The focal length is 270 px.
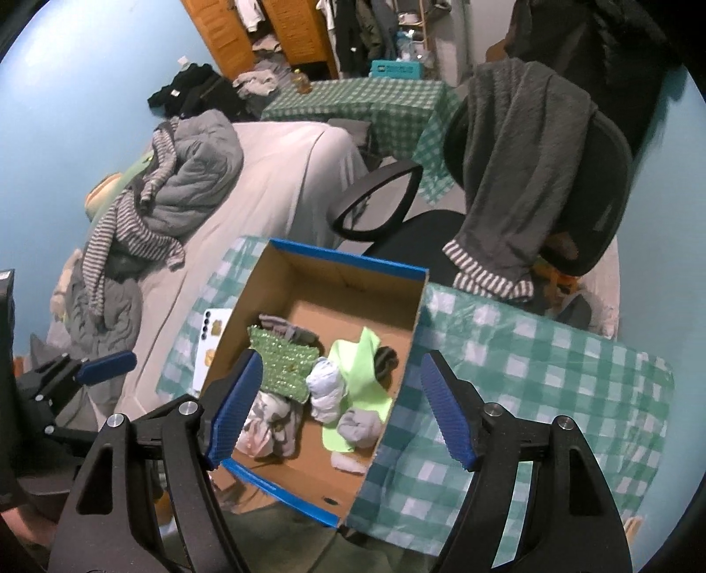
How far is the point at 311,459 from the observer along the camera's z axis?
33.5 centimetres

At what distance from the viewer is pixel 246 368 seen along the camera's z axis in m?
0.105

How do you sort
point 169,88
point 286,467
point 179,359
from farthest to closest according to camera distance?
1. point 169,88
2. point 179,359
3. point 286,467

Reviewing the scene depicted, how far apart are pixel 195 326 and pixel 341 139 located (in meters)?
1.004

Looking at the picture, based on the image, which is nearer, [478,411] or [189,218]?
[478,411]

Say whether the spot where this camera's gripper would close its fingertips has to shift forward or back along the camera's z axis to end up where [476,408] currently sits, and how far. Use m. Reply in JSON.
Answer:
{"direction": "back", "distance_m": 0.048}

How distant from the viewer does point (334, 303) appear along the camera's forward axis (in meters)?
0.432

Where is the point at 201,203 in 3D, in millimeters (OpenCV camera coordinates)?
(-562, -332, 959)

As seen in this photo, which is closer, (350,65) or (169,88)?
(169,88)

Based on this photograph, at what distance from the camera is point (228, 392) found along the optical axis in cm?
8.9

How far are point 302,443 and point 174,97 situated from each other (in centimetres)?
209.5

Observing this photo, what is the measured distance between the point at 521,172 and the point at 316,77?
2194 mm

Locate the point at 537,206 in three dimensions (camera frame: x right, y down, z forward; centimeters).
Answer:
(41.9, -17.0, 45.4)

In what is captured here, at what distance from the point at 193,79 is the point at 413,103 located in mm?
1487

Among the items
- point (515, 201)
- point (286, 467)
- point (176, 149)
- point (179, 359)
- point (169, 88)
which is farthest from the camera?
point (169, 88)

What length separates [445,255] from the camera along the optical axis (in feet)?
2.181

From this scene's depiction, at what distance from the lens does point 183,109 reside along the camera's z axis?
1.325 metres

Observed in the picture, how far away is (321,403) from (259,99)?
203.5cm

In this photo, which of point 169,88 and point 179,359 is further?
point 169,88

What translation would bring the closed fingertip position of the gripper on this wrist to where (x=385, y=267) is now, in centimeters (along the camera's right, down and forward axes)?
(5.1, -5.9, 19.1)

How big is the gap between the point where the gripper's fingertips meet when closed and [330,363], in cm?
21.2

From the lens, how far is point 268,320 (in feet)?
1.213

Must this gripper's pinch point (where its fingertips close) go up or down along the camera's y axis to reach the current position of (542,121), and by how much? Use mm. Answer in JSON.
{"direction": "up", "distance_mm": 354}

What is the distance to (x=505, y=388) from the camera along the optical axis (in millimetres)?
313

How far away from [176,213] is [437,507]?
1183mm

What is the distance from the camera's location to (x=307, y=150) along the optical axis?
1.028 m

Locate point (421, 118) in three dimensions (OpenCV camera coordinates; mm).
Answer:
(417, -874, 1183)
